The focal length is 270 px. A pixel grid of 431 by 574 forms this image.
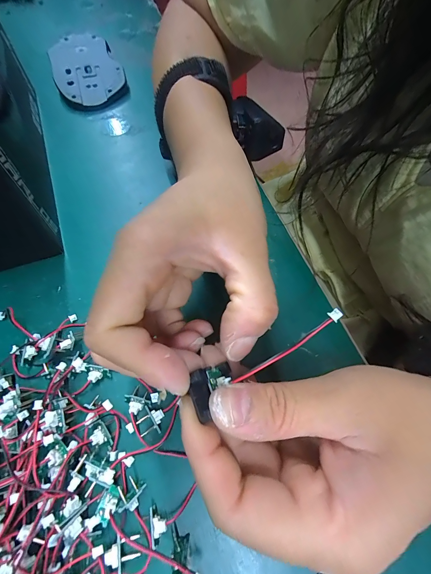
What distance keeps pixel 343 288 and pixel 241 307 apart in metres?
0.202

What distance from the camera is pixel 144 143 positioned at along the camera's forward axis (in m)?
0.270

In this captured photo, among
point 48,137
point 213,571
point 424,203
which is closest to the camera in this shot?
point 213,571

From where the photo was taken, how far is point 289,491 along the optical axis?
91mm

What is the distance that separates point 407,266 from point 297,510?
15.5cm

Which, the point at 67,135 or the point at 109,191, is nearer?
the point at 109,191

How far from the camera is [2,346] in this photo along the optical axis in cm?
17.5

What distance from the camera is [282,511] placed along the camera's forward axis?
0.283 feet

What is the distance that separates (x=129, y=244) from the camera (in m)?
0.102

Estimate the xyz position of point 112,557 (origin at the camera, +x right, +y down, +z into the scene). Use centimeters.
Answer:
(-4.8, 12.6, 12.6)

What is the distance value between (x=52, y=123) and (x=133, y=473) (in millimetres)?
325

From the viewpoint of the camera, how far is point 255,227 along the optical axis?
0.120 m

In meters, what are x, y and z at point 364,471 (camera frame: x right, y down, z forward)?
(0.049, 0.060, 0.088)

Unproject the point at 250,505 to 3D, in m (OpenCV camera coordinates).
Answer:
(0.012, 0.072, 0.088)

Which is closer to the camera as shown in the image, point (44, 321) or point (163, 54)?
point (44, 321)

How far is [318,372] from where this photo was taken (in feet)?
0.569

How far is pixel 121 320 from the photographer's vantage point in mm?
98

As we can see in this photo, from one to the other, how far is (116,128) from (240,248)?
0.247m

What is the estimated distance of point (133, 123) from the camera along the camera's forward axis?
282 mm

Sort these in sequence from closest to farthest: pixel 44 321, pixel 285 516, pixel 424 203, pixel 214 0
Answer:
1. pixel 285 516
2. pixel 424 203
3. pixel 44 321
4. pixel 214 0

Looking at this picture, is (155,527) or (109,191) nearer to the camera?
(155,527)

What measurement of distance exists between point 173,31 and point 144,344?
0.860ft
